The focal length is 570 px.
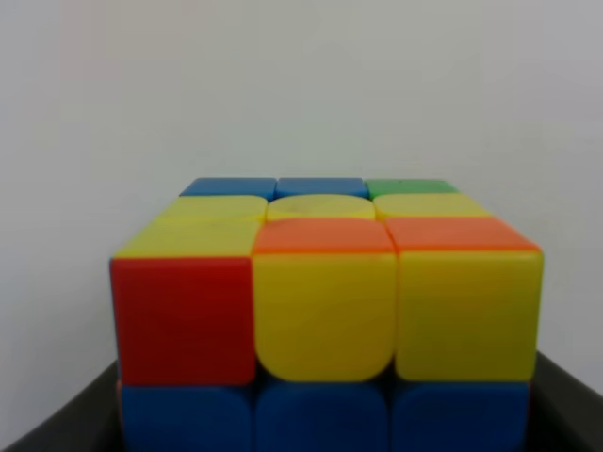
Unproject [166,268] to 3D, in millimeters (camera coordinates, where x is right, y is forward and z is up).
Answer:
(-17, 72, -5)

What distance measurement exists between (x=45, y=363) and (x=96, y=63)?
0.103 metres

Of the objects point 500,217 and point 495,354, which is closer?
point 495,354

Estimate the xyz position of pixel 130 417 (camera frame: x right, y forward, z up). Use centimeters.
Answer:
(-2.3, 7.6, -2.5)

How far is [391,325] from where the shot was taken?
74mm

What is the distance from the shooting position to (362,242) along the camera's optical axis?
0.246 ft

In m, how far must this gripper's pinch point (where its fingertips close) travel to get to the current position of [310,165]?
0.074

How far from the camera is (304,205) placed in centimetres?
9.9

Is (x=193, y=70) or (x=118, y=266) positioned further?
(x=193, y=70)

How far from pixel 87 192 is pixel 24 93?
3.7cm

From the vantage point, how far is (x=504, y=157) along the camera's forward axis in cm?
16.7

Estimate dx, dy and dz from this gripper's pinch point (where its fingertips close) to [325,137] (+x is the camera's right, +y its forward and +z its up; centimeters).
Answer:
(0.3, 5.5, 5.5)

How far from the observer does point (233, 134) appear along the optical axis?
0.588 ft

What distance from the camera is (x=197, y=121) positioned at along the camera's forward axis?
0.592 feet

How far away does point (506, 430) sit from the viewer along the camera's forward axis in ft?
0.248

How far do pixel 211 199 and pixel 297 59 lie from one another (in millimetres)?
82

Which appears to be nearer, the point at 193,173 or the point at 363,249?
the point at 363,249

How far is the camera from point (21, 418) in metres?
0.204

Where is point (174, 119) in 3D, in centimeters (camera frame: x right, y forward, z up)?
(-4.1, 18.2, 3.4)

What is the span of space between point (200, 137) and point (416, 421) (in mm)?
127

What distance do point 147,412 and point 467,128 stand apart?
0.126 meters

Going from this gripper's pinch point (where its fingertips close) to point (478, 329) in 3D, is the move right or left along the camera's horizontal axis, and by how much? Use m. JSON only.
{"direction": "right", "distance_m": 0.019}

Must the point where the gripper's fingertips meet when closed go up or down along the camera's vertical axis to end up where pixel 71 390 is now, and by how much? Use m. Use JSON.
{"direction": "down", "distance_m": 0.028}

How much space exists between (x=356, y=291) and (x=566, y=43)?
0.405 ft

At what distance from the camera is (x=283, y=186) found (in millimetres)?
117
